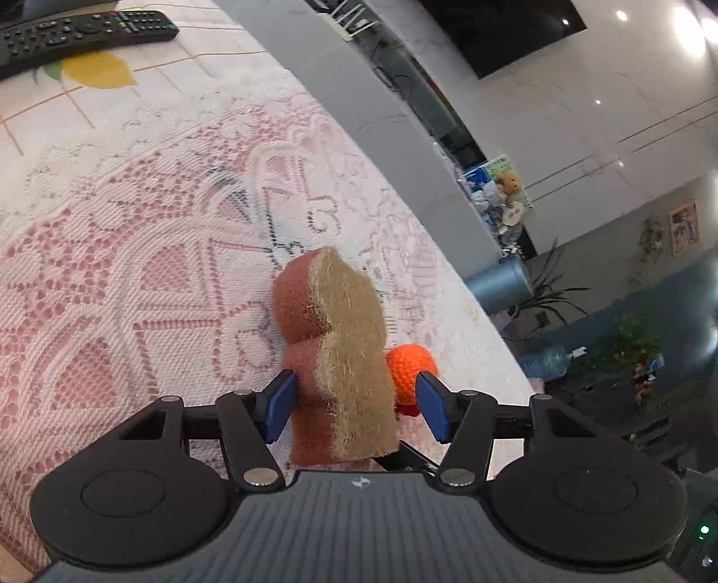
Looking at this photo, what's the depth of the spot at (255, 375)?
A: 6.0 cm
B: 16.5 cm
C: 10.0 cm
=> B
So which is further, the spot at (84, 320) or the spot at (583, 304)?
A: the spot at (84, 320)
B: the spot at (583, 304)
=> B
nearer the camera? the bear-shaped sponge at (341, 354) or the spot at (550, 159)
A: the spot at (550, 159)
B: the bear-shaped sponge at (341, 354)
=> B
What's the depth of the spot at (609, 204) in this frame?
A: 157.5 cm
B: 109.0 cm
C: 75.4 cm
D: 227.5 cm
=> A
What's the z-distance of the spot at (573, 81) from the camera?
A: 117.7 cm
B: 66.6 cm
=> A
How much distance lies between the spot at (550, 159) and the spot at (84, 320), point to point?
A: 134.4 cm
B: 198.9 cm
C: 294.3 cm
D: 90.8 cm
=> B
